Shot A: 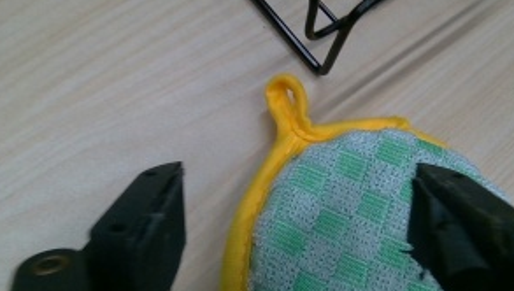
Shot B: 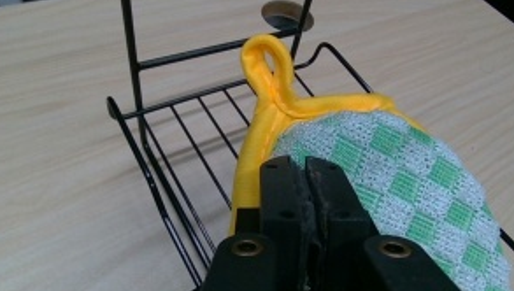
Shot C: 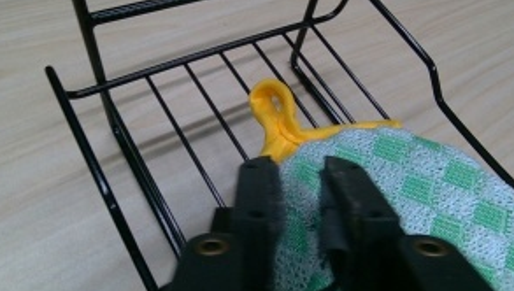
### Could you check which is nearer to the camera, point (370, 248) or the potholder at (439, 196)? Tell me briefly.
Point (370, 248) is nearer the lens.

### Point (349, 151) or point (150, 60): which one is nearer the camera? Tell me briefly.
I'd say point (349, 151).

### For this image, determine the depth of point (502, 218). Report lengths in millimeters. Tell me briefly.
98 millimeters, roughly.

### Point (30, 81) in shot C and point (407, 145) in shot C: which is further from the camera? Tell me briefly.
Point (30, 81) in shot C.

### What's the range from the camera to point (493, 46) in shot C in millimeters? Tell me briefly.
About 270 millimeters.

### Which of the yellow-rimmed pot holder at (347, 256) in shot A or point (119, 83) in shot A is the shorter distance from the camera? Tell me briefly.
The yellow-rimmed pot holder at (347, 256) in shot A, by the look of it.

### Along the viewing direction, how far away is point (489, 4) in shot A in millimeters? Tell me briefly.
The depth is 209 millimeters.

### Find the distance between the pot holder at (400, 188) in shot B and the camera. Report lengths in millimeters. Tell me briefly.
It's about 131 millimeters away.

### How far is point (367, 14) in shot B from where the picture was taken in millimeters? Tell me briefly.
I'd say 385 millimeters.

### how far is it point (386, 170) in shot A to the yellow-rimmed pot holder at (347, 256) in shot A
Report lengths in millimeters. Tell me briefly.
Somewhere around 34 millimeters.

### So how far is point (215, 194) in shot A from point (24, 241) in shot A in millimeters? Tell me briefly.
Roughly 71 millimeters.

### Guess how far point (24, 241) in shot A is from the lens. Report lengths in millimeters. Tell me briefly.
136 millimeters or so.

